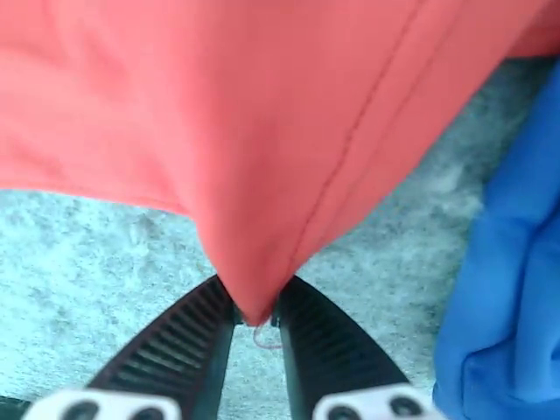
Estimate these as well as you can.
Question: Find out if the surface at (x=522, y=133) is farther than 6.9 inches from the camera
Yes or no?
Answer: no

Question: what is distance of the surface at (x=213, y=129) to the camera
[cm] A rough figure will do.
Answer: 9

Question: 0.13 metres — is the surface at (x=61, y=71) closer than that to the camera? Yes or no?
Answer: yes

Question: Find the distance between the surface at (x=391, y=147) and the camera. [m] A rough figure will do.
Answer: 0.09

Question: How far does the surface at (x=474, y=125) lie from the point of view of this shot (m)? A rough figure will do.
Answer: 0.09

